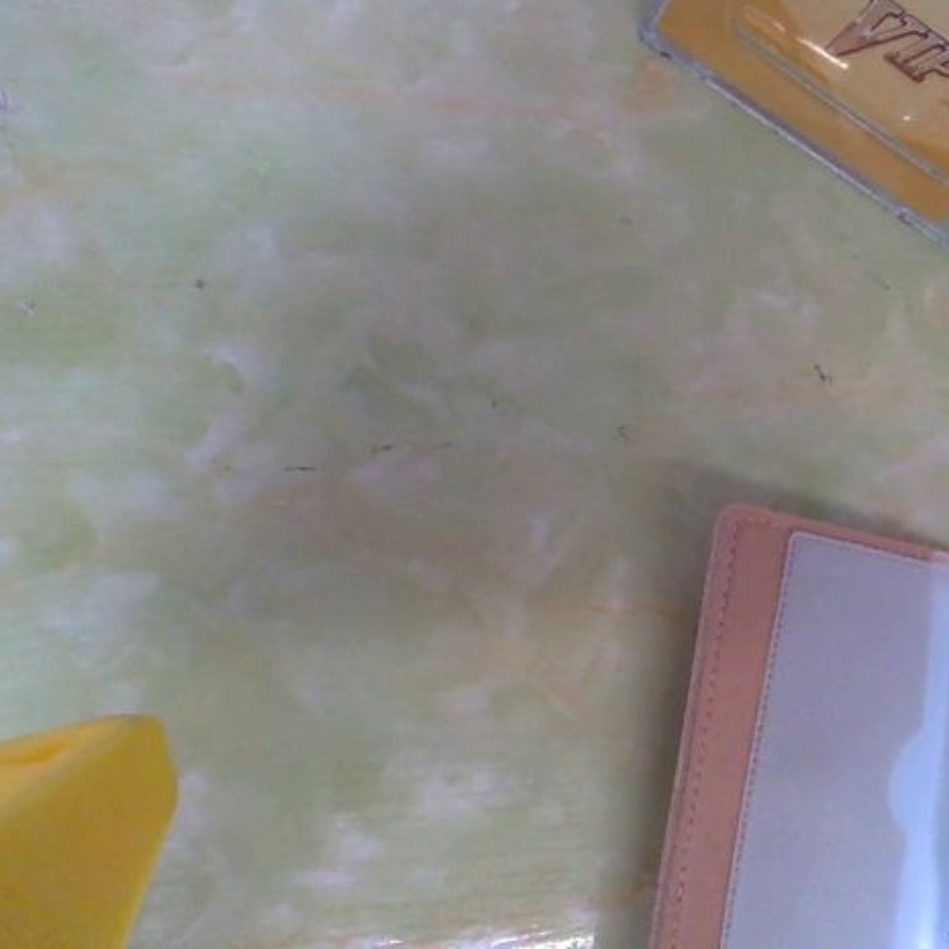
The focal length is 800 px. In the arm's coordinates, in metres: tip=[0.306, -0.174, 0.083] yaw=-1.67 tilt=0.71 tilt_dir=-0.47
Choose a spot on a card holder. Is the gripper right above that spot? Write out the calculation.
Card holder: at (866, 745)
Spot straight below the gripper: (466, 652)
Error right in the image ≈ 0.086 m
Error up in the image ≈ -0.021 m
Image right, in the arm's axes = (cos(yaw), sin(yaw)) = (cos(-1.67), sin(-1.67)) = (-0.099, -0.995)
Image up, in the arm's axes = (-sin(yaw), cos(yaw)) = (0.995, -0.099)
Move = error right · image right + error up · image up = 0.086 · (-0.099, -0.995) + (-0.021) · (0.995, -0.099) = (-0.029, -0.083) m
Goal = tip + move = (0.306, -0.174) + (-0.029, -0.083) = (0.277, -0.257) m
Length of the move = √((-0.029)² + (-0.083)²) = 0.088 m
Lined up (within 0.02 m)? 0.088 ≥ 0.02, so no
